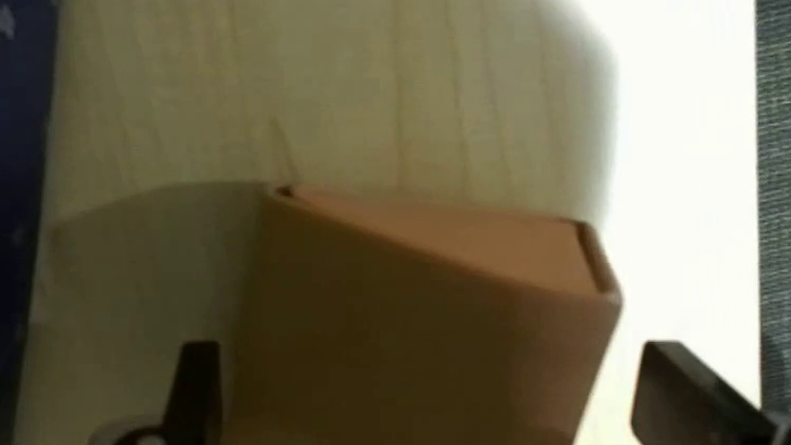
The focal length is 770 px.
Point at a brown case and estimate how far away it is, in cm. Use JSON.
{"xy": [430, 310], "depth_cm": 13.3}
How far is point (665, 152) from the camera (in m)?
0.17
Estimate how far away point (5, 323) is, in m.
0.15
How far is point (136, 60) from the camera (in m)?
0.16
